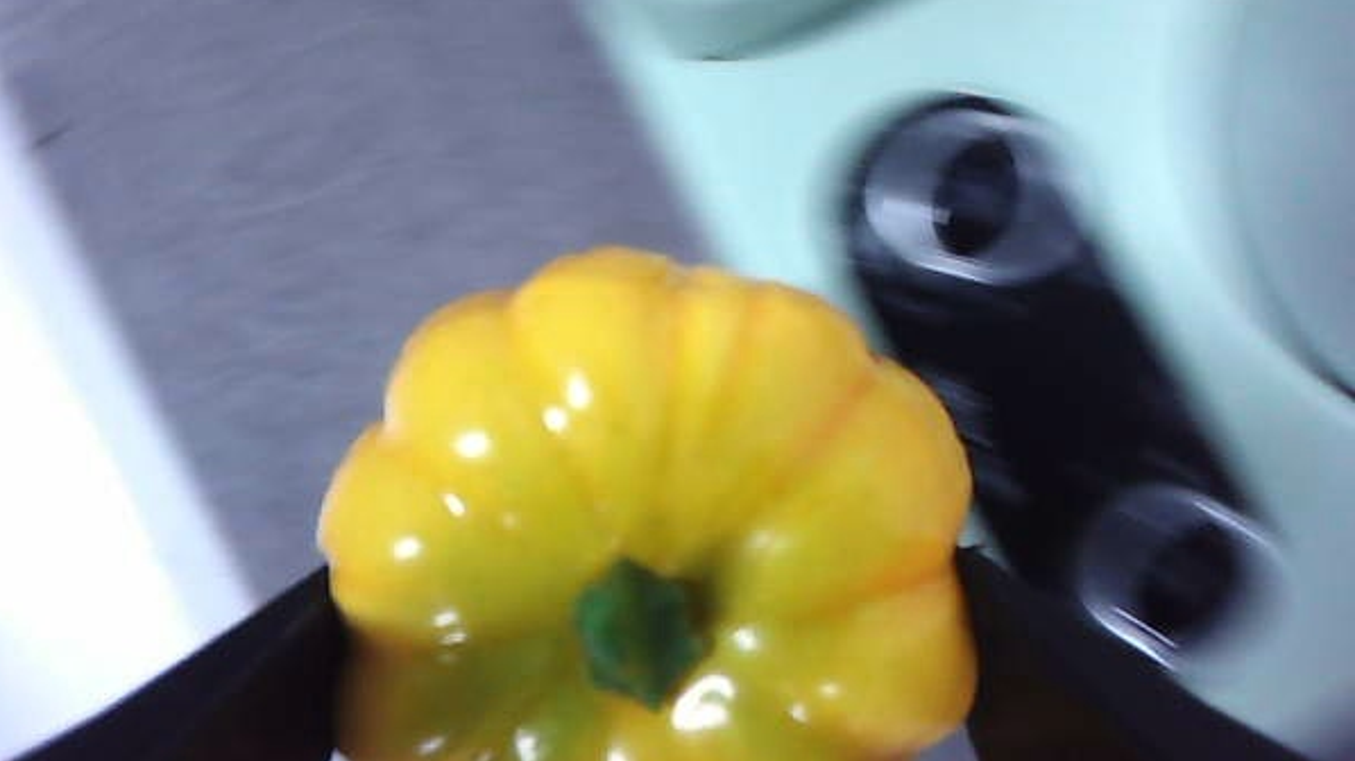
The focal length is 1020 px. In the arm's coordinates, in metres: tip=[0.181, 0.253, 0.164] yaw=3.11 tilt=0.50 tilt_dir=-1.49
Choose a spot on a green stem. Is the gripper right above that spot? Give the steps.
Green stem: at (635, 633)
Spot straight below the gripper: (656, 590)
Gap right in the image ≈ 0.000 m
Gap up in the image ≈ 0.000 m
Image right, in the arm's axes = (cos(yaw), sin(yaw)) = (cos(3.11), sin(3.11)) = (-1.000, 0.032)
Image up, in the arm's axes = (-sin(yaw), cos(yaw)) = (-0.032, -1.000)
Move = gap right * image right + gap up * image up = 0.000 * (-1.000, 0.032) + 0.000 * (-0.032, -1.000) = (0.000, 0.000) m
Target = tip + move = (0.181, 0.253) + (0.000, 0.000) = (0.181, 0.253) m
Length of the move = sqrt(0.000^2 + 0.000^2) = 0.000 m
Lined up (within 0.02 m)? 0.000 < 0.02, so yes
